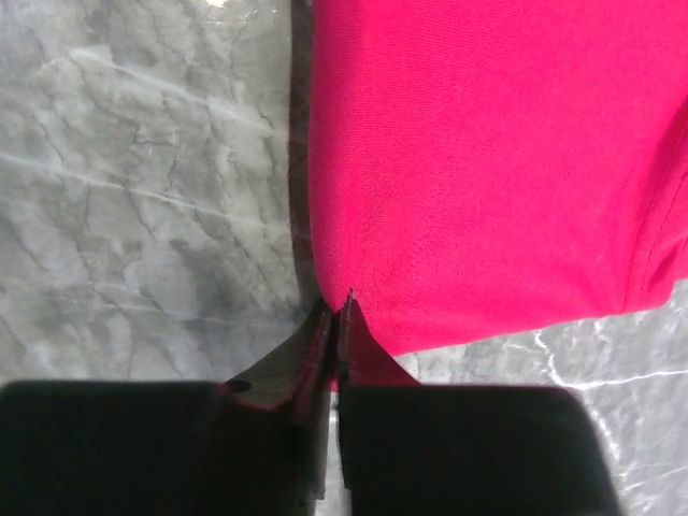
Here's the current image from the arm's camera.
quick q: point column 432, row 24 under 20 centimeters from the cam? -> yes
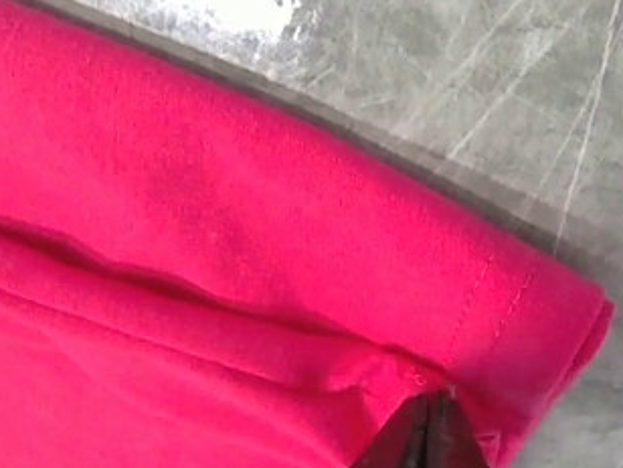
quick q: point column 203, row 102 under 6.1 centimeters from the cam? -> no
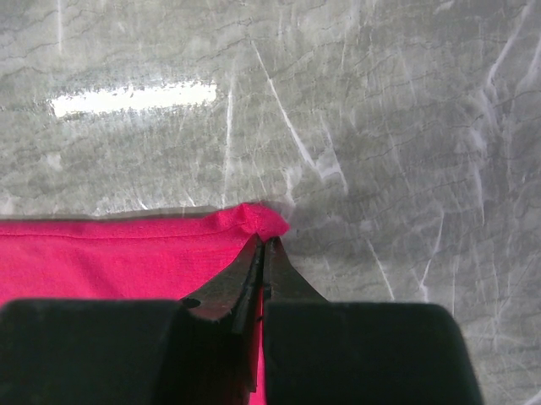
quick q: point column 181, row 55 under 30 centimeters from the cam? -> yes
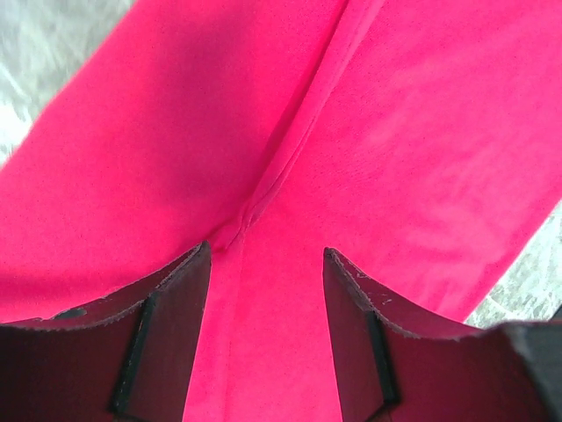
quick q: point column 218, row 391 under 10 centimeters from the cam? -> no
